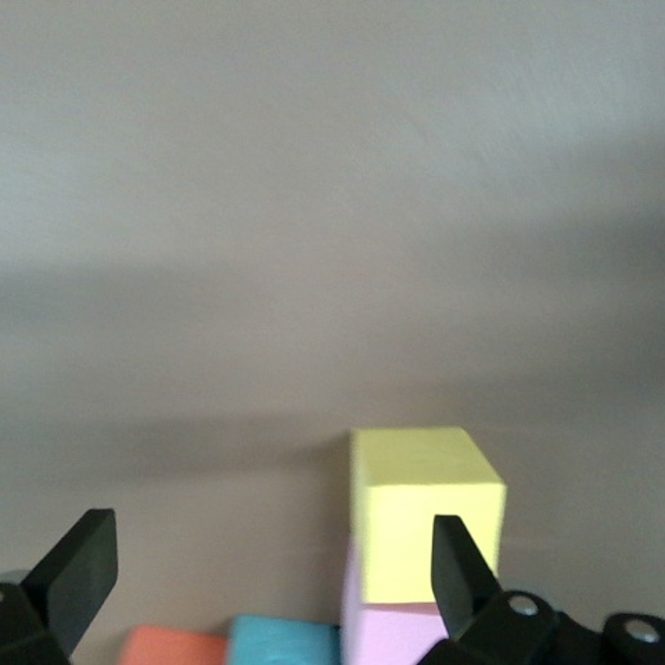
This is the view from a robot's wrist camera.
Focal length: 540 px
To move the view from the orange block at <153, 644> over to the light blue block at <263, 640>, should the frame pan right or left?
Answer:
Right
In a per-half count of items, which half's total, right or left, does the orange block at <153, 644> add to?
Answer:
Left
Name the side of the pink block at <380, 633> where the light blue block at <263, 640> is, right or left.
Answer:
Left
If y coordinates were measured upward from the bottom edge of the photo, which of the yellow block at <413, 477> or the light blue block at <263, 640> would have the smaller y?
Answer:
The light blue block
